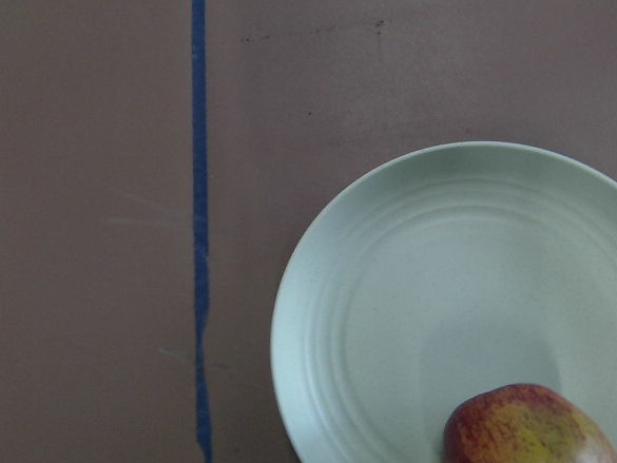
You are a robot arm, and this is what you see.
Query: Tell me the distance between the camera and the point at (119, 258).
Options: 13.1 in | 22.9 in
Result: 13.1 in
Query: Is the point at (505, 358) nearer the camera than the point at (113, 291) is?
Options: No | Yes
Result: Yes
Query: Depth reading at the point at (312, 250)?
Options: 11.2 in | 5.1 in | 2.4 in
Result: 11.2 in
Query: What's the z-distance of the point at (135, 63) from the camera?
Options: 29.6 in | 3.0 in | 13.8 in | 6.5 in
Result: 13.8 in
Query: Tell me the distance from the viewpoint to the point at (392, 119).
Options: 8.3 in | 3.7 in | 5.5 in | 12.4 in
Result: 12.4 in
